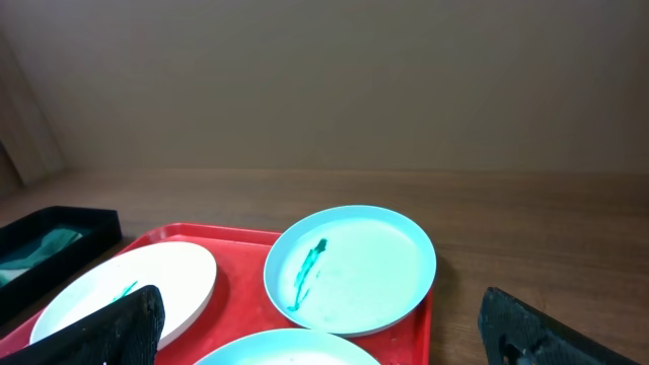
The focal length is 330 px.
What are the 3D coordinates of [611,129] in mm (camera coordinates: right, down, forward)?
(436, -78, 489)

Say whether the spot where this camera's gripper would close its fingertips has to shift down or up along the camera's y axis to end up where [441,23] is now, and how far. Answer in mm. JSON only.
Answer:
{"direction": "up", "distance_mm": 273}

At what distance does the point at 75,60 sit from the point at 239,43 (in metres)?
0.42

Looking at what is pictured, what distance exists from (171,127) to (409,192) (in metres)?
0.53

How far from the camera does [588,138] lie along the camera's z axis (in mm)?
503

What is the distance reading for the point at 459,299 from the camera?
0.32 m

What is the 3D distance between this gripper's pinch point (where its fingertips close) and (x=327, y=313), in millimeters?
244

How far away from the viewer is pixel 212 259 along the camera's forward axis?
393 millimetres

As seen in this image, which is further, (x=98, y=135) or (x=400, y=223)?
(x=98, y=135)

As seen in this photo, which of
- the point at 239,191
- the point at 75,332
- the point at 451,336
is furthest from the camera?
the point at 239,191

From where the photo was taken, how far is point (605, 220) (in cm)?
40.8

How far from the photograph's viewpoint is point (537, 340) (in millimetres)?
70

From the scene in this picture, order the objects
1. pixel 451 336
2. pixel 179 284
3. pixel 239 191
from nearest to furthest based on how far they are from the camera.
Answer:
pixel 451 336, pixel 179 284, pixel 239 191

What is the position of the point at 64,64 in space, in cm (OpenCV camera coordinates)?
(-58.9, -26.8, 74.6)

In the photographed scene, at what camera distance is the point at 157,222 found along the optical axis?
54.9 centimetres

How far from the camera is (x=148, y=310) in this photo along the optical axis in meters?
0.09

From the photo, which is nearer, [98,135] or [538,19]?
[538,19]

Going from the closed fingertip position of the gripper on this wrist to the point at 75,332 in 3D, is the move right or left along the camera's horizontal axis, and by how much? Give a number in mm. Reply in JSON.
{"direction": "left", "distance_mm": 49}

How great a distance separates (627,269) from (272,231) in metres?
0.41

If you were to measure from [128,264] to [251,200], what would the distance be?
0.22m

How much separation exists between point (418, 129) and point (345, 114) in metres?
0.13

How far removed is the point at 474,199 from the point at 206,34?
552 mm

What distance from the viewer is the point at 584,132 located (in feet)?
1.65

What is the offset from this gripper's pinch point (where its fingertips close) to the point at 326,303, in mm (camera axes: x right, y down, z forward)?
(5, 88, 235)

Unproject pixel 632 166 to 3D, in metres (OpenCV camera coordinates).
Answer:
(0.479, -0.022, 0.502)

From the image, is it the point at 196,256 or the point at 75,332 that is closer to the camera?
the point at 75,332

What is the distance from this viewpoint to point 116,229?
0.50m
